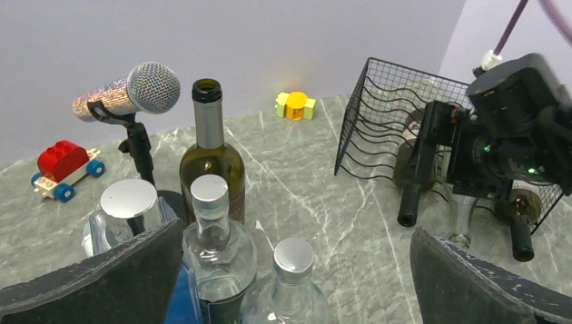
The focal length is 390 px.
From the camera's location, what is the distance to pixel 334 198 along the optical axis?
2.255 feet

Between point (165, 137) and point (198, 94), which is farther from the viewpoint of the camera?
point (165, 137)

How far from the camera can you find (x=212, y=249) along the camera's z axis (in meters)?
0.402

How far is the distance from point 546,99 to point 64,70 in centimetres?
66.4

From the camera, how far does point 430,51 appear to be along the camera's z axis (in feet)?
3.218

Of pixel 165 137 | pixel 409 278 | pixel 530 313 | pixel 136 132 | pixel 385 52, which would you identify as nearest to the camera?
pixel 530 313

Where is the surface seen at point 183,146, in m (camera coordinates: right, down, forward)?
(-0.191, -0.028, 0.759)

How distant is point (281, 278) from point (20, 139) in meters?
0.591

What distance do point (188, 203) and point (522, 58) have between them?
1.248 ft

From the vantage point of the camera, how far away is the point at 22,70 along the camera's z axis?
623mm

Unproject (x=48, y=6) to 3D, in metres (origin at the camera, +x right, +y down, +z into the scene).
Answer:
(-0.335, -0.219, 0.587)

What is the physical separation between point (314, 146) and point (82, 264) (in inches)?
27.45

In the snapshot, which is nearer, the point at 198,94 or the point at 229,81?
the point at 198,94

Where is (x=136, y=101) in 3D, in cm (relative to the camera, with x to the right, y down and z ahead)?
(-14.7, -5.9, 40.1)

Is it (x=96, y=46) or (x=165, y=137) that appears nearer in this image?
(x=96, y=46)

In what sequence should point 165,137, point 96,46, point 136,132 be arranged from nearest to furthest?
point 136,132, point 96,46, point 165,137

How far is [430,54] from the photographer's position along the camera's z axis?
98.8 cm

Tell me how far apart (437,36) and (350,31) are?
0.265 m

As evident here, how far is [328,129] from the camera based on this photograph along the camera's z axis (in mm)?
835

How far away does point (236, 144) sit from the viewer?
2.539ft

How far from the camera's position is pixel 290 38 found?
0.786 metres

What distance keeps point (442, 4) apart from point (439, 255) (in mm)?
932

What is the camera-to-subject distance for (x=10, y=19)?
577mm
